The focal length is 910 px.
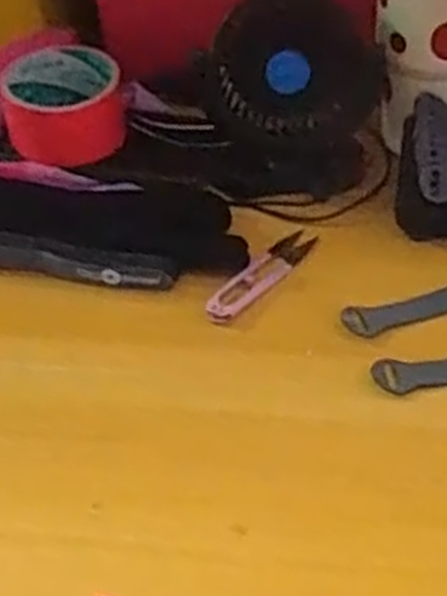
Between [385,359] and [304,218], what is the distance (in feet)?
0.46

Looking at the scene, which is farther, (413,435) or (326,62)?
(326,62)

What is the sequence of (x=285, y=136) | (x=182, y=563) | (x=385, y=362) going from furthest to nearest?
1. (x=285, y=136)
2. (x=385, y=362)
3. (x=182, y=563)

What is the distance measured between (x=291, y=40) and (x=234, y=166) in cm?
9.9

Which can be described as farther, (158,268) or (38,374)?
(158,268)

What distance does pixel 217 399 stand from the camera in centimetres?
53.7

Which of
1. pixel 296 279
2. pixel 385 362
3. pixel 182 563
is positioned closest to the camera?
pixel 182 563

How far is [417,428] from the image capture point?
515 mm

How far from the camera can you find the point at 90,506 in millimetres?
498

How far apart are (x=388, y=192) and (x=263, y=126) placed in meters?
0.10

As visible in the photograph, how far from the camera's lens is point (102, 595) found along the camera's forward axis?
46.0 centimetres

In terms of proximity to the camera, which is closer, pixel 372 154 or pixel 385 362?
pixel 385 362

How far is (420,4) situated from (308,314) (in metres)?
0.22

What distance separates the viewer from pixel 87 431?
1.728 feet

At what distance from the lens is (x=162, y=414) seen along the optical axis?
532 millimetres

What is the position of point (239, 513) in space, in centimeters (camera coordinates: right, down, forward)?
(0.9, 11.6, 48.6)

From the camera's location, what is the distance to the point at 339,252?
2.029 feet

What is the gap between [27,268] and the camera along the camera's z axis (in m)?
0.62

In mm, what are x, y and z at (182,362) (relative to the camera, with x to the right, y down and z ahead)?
(-25, 40, 555)

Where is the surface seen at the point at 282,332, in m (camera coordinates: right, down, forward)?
(0.037, 0.022, 0.572)

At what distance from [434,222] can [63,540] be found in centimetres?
32.4

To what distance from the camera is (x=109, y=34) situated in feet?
2.49

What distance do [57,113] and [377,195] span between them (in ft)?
0.78
